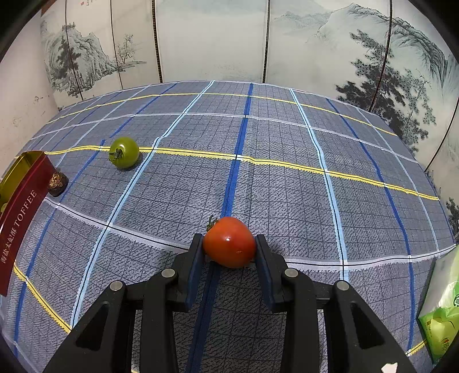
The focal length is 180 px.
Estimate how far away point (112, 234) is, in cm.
12.8
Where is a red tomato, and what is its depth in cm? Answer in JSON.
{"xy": [229, 242], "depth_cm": 9.9}
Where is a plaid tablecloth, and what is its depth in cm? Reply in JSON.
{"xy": [287, 178], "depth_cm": 17.2}
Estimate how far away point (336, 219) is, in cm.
14.0
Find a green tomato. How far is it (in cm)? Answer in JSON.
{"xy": [124, 152], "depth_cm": 16.1}
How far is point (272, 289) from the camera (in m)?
0.069
